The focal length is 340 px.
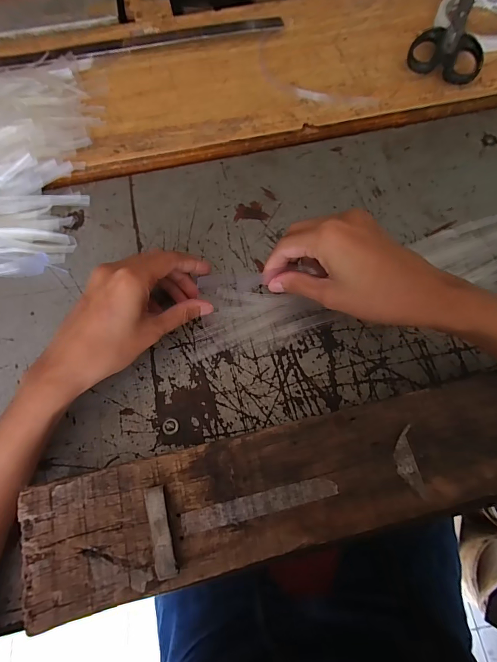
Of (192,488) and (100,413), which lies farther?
(100,413)

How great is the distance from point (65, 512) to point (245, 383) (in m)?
0.14

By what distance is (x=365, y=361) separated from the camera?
0.895 feet

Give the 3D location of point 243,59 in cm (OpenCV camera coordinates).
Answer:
(-0.5, -30.4, 37.7)

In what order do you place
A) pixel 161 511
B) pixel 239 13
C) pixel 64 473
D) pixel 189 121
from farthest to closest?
pixel 239 13
pixel 189 121
pixel 64 473
pixel 161 511

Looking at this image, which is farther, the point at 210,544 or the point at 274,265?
the point at 274,265

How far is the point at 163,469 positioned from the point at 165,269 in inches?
5.23

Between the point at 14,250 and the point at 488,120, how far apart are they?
0.48 meters

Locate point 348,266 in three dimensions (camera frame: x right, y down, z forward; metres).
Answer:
(0.060, -0.038, 0.205)

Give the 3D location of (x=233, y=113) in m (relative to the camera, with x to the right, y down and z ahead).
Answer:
(-0.016, -0.225, 0.351)

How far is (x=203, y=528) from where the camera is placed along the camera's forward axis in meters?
0.20

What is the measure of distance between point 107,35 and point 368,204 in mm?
366

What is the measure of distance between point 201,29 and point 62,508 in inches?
19.79

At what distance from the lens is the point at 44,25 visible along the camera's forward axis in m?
0.40

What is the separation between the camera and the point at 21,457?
8.16 inches

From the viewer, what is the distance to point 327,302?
225 millimetres

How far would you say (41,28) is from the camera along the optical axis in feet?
1.31

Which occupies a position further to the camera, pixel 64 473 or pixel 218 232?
pixel 218 232

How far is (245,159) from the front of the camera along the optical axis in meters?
0.35

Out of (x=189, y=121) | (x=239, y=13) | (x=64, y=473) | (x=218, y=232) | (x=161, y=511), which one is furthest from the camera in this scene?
(x=239, y=13)

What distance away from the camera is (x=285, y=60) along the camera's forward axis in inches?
14.78

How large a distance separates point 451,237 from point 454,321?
0.501 feet

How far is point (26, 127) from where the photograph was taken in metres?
0.33
